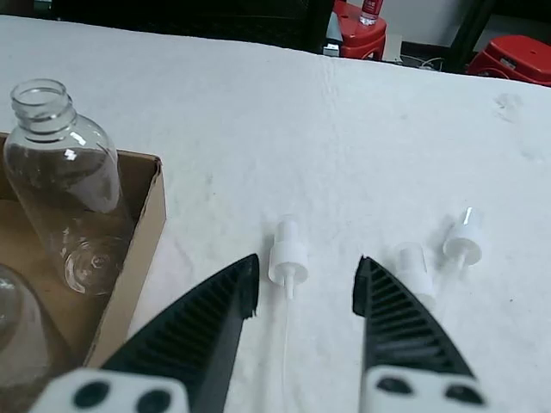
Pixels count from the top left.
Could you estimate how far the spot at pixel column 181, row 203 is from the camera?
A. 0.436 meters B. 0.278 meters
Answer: B
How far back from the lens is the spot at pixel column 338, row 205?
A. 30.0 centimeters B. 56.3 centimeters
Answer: A
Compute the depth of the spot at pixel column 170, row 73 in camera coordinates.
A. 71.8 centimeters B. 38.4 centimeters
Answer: B
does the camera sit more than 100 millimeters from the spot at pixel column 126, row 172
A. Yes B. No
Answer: A
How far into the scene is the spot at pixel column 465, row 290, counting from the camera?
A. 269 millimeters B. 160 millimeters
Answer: A
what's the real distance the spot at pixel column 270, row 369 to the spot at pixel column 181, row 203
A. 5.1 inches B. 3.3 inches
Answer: A
